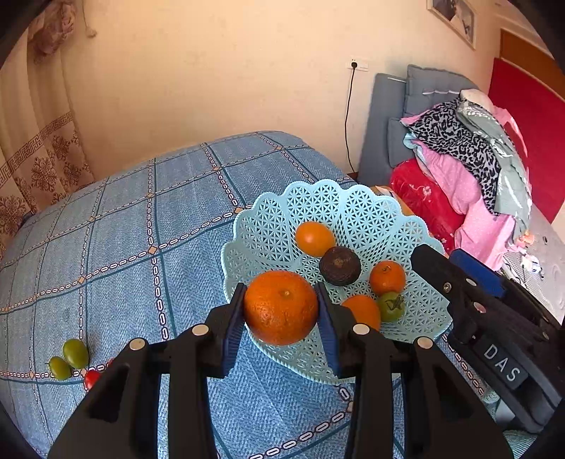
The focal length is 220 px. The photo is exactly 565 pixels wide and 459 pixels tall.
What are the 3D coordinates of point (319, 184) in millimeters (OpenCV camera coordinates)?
(45, -57, 247)

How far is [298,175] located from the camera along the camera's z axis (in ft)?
1.111

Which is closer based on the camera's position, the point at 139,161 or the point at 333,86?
the point at 139,161

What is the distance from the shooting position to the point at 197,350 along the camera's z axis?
64 mm

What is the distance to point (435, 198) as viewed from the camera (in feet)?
3.249

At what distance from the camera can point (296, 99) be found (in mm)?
1007

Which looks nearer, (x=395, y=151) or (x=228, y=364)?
(x=228, y=364)

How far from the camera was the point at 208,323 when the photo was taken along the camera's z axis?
80mm

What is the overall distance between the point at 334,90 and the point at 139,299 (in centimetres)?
131.7

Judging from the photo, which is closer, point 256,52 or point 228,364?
point 228,364

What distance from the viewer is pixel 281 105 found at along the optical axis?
1.003 m

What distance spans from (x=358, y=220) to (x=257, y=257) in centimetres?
12.9

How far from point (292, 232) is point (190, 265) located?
0.121 metres

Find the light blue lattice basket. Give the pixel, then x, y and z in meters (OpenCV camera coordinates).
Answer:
[268,233], at (-0.012, 0.000, 0.227)

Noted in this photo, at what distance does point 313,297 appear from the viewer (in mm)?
101

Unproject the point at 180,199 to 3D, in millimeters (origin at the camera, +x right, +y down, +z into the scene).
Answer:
(-152, -51, 306)

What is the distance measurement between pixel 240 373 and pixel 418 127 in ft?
4.689

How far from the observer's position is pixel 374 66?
973 mm

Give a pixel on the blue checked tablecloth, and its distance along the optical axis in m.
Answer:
(124, 230), 0.261 m
